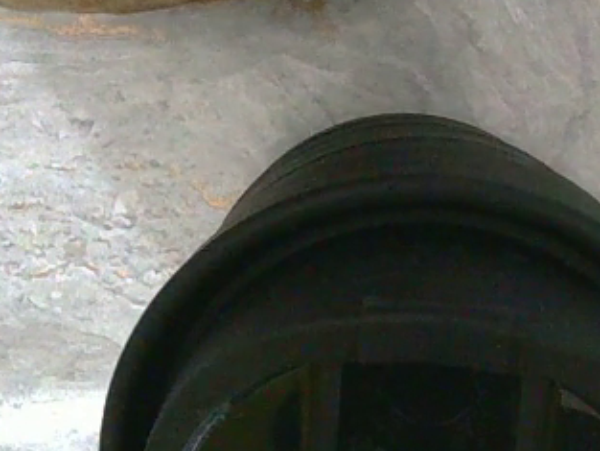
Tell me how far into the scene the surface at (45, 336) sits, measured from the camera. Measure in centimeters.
About 19.2 cm
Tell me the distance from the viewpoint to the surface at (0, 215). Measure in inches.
About 7.4 in
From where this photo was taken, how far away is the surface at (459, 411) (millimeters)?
About 83 mm
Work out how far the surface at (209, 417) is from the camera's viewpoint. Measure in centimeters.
About 8.6 cm
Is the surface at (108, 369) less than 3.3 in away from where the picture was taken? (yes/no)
No
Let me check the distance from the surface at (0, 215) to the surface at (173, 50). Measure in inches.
About 2.3 in
